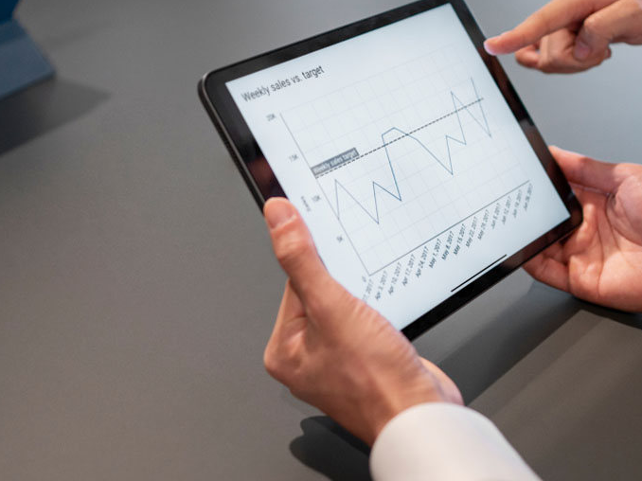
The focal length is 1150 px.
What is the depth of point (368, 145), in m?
0.859
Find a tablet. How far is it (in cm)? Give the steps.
Pixel: (400, 156)
Edges: (249, 60), (536, 253)
Span in the image = sqrt((536 - 249)^2 + (253 - 60)^2) = 346 px
True span ≈ 26.3 cm
Distance from the camera = focal length * true span / span in the image = 1150 * 26.3 / 346 = 87.4 cm
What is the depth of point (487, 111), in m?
0.939
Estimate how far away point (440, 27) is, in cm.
93.9
